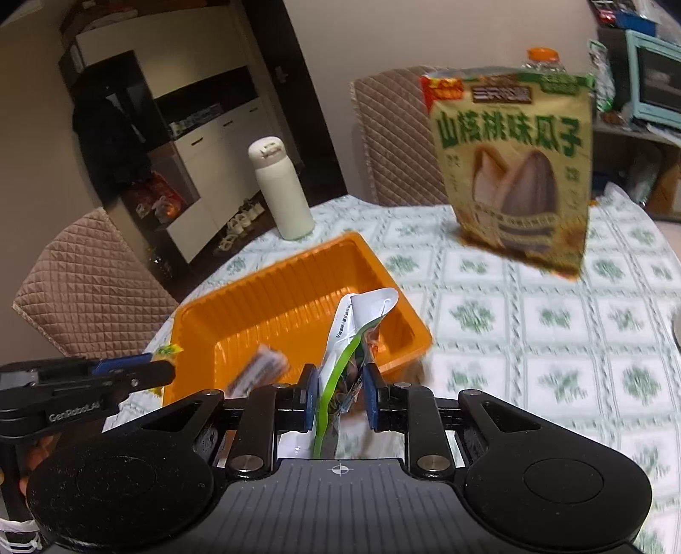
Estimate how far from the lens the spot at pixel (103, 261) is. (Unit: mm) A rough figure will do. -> Its depth is about 774 mm.
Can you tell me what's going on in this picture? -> A black gripper is holding a small packet over a dining table set with a tray, a bottle and a large snack bag, with chairs and cabinets behind.
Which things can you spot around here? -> I can see an orange tray, a white bottle, a big bag of seeds, some small packets, a patterned tablecloth and quilted chairs.
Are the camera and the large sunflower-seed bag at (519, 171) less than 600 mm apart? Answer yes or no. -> Yes
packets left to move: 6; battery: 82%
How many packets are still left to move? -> 6 packets
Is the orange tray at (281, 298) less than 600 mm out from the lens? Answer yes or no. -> Yes
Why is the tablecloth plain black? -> The tablecloth isn't black; it's pale with a green plant pattern.
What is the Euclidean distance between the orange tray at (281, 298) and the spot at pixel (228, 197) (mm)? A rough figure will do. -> Somewhere around 2252 mm.
